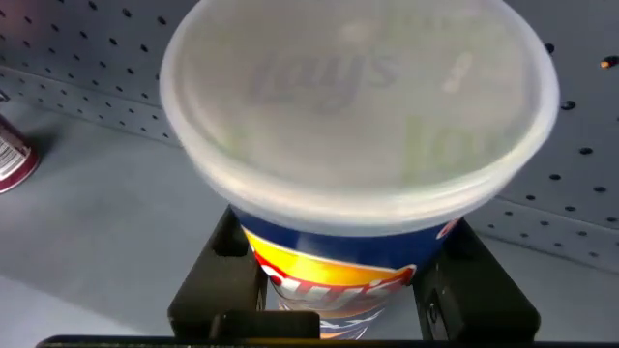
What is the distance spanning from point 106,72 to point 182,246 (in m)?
0.158

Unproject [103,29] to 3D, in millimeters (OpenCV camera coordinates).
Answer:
(-150, -106, 230)

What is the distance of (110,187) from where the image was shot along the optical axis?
0.921 feet

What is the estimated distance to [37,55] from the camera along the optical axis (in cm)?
27.4

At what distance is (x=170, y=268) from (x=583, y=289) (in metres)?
0.312

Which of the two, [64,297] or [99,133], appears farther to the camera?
[99,133]

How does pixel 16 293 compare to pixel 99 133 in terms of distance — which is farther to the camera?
pixel 99 133

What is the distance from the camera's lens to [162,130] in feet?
0.967

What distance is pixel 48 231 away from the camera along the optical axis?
0.254m

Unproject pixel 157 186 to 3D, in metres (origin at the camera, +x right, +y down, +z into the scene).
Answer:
(-0.135, 0.010, 0.283)

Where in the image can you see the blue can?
[333, 275]

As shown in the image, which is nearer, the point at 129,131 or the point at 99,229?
the point at 99,229

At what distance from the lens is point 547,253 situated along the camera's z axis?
0.251m

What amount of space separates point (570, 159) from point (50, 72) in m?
0.405

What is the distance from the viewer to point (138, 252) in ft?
0.811

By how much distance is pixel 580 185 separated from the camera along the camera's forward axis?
194 millimetres

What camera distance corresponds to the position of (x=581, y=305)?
0.769 feet

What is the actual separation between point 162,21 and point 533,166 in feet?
0.833

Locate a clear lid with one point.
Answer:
(358, 106)
